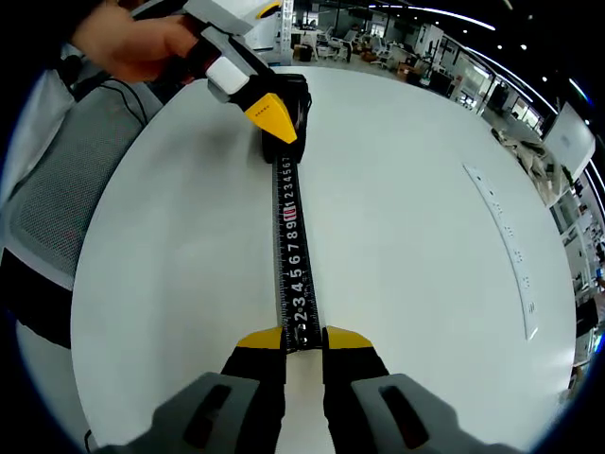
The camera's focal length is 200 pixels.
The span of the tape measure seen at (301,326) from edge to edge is 2.2 cm.
